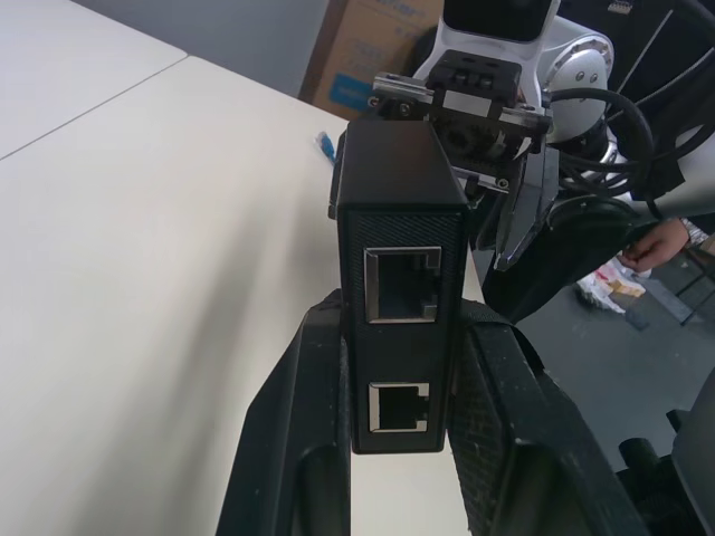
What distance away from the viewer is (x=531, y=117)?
0.554ft

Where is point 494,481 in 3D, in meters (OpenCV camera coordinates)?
(0.020, 0.030, 0.063)

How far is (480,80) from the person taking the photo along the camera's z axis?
17.0cm

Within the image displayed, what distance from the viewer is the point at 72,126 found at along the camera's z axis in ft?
1.16

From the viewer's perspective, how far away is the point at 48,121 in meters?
0.35

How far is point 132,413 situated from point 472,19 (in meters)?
0.23

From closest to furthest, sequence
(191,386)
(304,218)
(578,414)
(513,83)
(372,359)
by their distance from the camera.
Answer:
(578,414) < (372,359) < (513,83) < (191,386) < (304,218)

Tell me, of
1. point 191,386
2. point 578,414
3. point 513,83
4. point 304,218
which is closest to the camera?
point 578,414

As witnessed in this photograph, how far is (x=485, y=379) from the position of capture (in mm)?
66

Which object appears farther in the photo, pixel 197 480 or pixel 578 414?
pixel 197 480

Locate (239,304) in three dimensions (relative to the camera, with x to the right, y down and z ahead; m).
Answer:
(-0.076, 0.022, 0.286)

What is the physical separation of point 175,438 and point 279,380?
16.5 centimetres

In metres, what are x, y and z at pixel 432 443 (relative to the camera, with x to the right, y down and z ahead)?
(0.015, 0.035, 0.088)

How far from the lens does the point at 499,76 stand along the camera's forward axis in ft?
0.56

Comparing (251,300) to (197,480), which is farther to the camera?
(251,300)

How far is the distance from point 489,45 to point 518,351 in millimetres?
162

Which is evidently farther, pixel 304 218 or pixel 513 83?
pixel 304 218

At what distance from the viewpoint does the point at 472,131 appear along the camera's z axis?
17.5 cm

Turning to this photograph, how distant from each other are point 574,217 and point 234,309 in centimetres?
25.9

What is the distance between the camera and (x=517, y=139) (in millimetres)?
177

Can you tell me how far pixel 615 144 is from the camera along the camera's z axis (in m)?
0.31

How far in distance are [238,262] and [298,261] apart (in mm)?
49

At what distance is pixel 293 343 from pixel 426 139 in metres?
0.06
